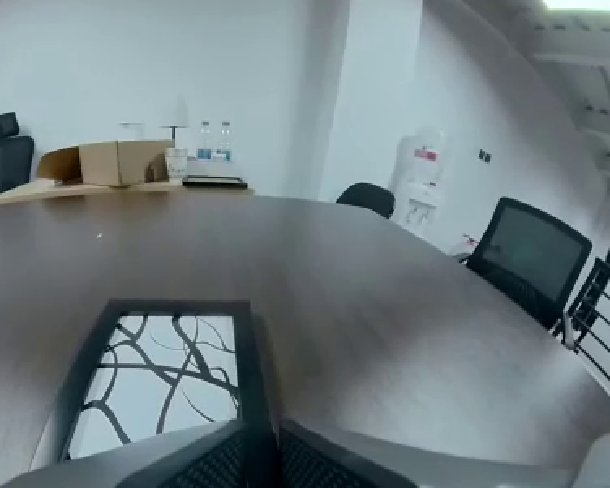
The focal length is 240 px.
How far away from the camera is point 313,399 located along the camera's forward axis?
0.104 m

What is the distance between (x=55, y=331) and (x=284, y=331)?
14.7cm

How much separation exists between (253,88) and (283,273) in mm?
1543

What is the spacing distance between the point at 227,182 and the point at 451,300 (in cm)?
64.5

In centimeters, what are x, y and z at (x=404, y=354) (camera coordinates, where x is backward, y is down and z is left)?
(-15.1, 7.2, -7.0)

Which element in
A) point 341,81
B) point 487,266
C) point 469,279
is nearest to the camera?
point 469,279

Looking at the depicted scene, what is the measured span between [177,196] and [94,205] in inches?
6.65

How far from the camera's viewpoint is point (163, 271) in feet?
0.616

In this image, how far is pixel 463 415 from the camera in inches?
4.35

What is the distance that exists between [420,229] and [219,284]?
6.711 ft

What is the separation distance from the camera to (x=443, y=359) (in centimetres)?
15.5

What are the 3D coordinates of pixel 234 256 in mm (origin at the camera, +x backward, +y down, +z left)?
(-241, 12, 70)

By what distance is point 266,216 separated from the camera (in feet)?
1.397

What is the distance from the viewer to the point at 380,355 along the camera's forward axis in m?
0.144

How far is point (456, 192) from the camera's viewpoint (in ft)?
7.409

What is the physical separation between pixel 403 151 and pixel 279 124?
3.222 feet

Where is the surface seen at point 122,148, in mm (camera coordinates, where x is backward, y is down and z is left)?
(-561, -285, 473)

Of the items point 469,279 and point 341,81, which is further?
point 341,81

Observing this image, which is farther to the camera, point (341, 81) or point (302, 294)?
point (341, 81)

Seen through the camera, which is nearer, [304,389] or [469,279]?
[304,389]

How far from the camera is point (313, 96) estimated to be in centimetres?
154.5

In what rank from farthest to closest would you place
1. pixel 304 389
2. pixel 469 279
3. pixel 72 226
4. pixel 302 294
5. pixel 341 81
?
pixel 341 81 → pixel 469 279 → pixel 72 226 → pixel 302 294 → pixel 304 389

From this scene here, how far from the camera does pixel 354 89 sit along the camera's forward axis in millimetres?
1433
